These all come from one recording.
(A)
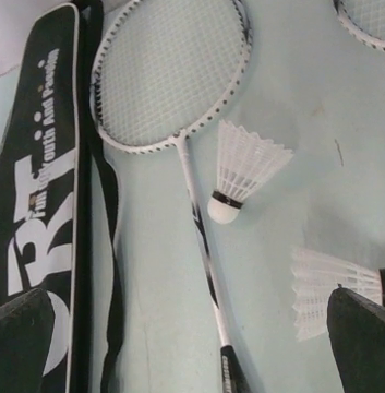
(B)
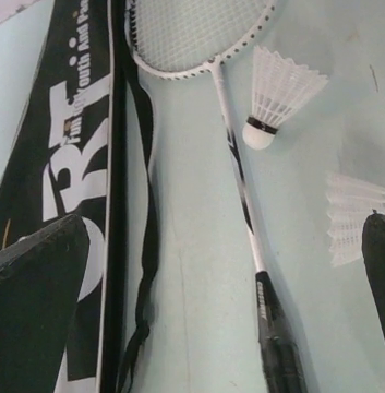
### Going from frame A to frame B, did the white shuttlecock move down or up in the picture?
up

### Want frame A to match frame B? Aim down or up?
down

